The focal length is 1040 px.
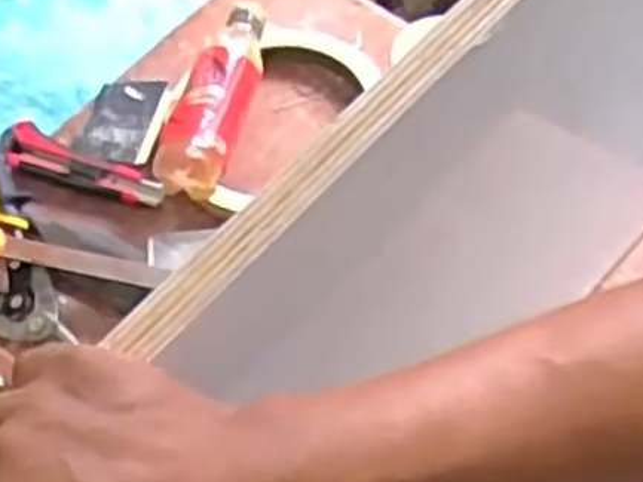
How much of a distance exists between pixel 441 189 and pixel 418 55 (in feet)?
1.222

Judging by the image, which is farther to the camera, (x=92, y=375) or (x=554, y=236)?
(x=554, y=236)

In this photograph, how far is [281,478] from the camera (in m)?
0.349

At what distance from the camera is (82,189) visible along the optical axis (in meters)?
0.857

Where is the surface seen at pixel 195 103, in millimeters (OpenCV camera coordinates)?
(-97, -105, 802)

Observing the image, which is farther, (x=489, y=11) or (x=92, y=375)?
(x=489, y=11)

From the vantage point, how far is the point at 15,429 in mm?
341

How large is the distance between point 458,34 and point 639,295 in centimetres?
13.3

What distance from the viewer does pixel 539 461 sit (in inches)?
14.90

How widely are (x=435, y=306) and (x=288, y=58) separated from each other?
0.246 metres

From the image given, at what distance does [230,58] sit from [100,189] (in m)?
0.150

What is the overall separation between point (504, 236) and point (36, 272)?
369 millimetres

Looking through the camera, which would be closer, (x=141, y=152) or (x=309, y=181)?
(x=309, y=181)

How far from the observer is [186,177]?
0.798 meters

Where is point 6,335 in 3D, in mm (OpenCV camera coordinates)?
(-241, 73, 793)

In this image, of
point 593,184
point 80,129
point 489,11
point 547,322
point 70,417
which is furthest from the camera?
point 80,129

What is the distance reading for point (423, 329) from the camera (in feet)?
2.924

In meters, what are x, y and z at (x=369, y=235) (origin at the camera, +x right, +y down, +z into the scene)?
(0.038, -0.005, 0.834)

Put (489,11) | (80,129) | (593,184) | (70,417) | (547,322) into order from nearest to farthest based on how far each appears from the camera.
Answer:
(70,417) → (547,322) → (489,11) → (593,184) → (80,129)

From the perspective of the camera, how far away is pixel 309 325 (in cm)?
88.2

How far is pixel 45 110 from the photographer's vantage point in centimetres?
203.0

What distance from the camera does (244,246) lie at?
16.01 inches

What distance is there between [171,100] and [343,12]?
179 millimetres
